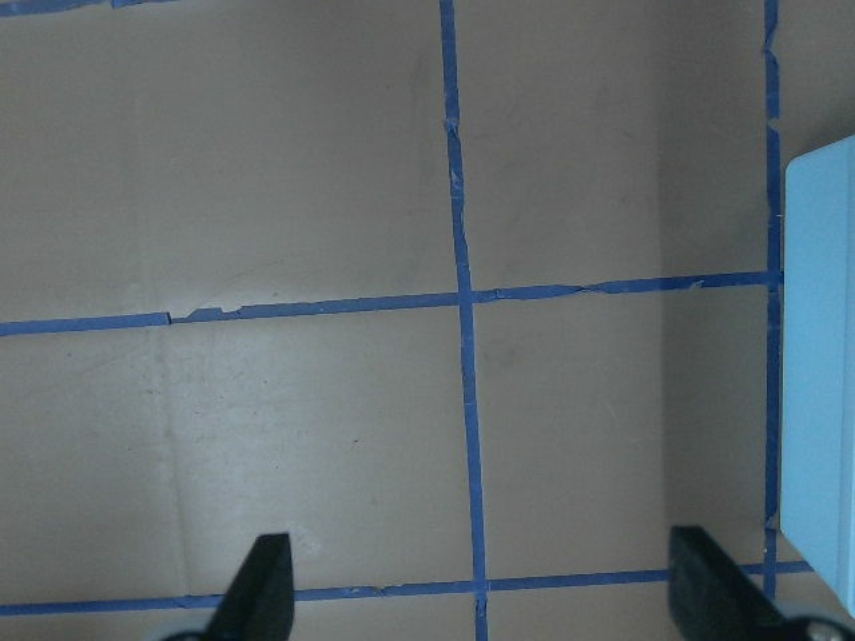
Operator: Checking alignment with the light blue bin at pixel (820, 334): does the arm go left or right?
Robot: Right
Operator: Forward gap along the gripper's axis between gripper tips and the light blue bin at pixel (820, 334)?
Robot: ~27.7 centimetres
